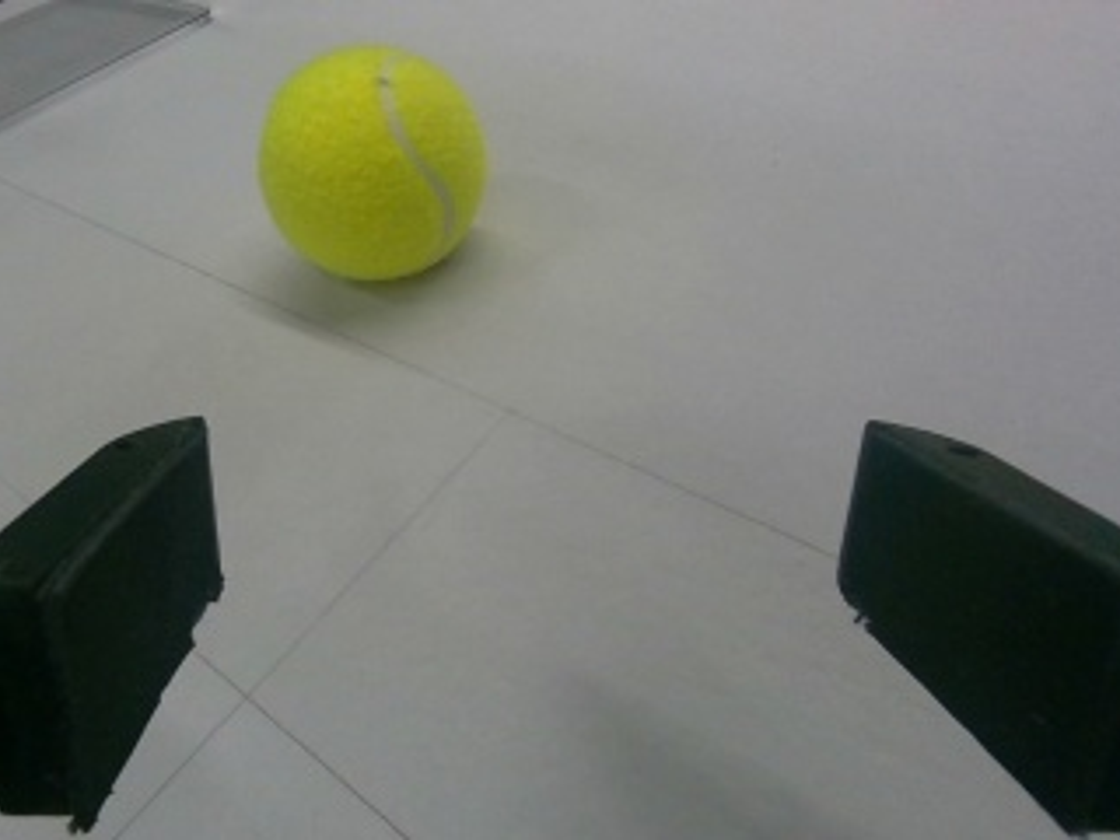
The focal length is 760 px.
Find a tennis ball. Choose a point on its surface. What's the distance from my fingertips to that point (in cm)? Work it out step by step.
Where the fingertips would meet: pixel (517, 463), depth ≈ 11.2 cm
Tennis ball: pixel (372, 141), depth ≈ 19.7 cm
Ahead = object depth - fingertip depth = 19.7 - 11.2 = 8.5 cm
Right of the fingertips ≈ -3.1 cm
Down from the fingertips ≈ -7.9 cm
Straight-line distance = √(ahead² + right² + down²) = √(8.5² + (-3.1)² + (-7.9)²) = 12.0 cm
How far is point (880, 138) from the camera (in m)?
0.258
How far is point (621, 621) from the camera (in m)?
0.155
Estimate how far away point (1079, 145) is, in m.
0.240
